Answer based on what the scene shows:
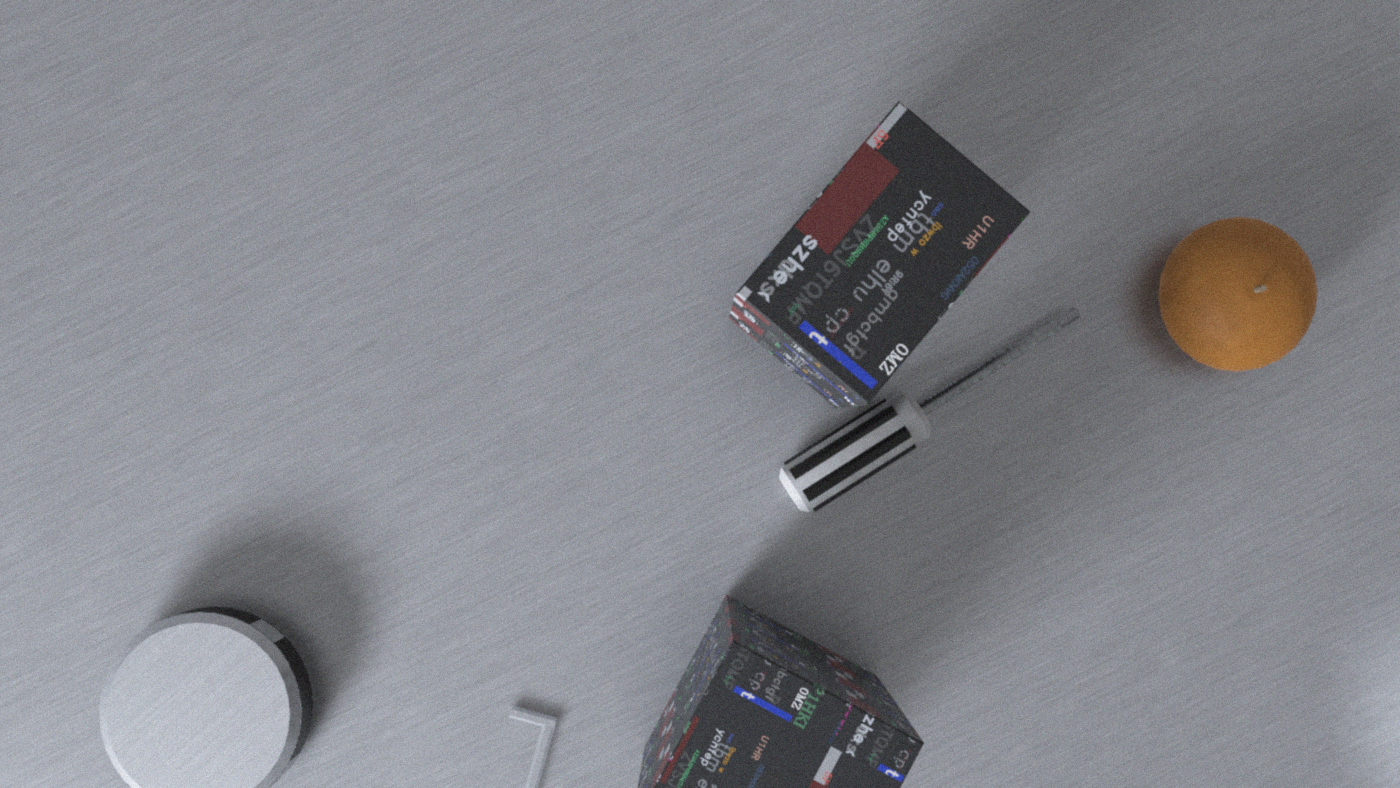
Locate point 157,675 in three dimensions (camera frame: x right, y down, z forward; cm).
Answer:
(-22.7, 11.8, 85.2)

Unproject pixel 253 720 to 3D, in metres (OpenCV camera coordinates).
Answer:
(-0.187, 0.137, 0.851)

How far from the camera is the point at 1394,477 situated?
0.888 metres

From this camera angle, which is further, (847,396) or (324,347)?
(324,347)

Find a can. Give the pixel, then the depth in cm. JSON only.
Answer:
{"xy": [206, 703], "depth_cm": 85.1}

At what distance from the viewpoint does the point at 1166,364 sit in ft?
2.915

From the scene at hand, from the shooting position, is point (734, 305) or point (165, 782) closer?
point (734, 305)

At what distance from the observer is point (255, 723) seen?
85.1cm

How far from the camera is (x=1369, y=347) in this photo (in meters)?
0.889

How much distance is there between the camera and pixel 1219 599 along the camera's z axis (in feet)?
2.910

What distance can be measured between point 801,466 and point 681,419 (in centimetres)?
5.9

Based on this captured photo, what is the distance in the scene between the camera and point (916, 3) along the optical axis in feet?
2.923

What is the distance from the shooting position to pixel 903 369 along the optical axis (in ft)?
2.915

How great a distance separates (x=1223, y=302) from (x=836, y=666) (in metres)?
0.217

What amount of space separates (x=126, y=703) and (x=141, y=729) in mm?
13

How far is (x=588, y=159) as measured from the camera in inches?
35.03

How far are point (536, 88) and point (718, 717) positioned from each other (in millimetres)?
321

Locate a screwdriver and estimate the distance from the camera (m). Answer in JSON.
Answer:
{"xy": [886, 432], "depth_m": 0.864}

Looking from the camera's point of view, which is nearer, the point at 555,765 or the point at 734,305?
the point at 734,305
